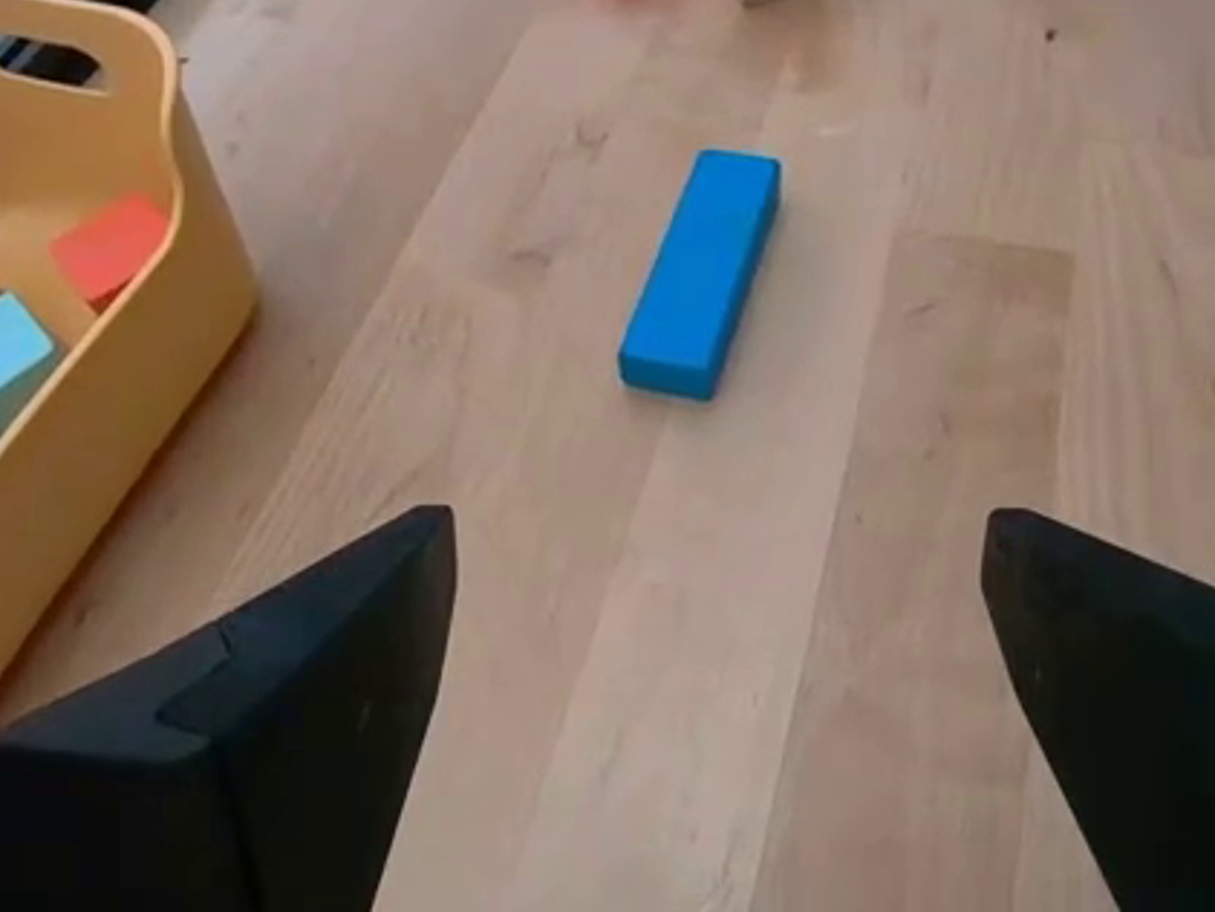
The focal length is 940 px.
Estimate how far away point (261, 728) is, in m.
0.063
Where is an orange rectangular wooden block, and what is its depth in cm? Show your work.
Location: (111, 246)
Endpoints: (70, 282), (150, 203)
Span in pixels = √((150 − 70)² + (282 − 203)²) = 112 px
Actual span ≈ 3.0 cm
Depth = focal length × actual span ÷ span in pixels = 940 × 3.0 ÷ 112 = 25.2 cm
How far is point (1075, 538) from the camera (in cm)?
9.5
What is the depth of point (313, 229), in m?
0.292
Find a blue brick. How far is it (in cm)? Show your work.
Location: (679, 333)
Endpoints: (659, 258), (750, 288)
Span in pixels = √((750 − 659)² + (288 − 258)²) = 96 px
Actual span ≈ 2.5 cm
Depth = focal length × actual span ÷ span in pixels = 940 × 2.5 ÷ 96 = 24.5 cm
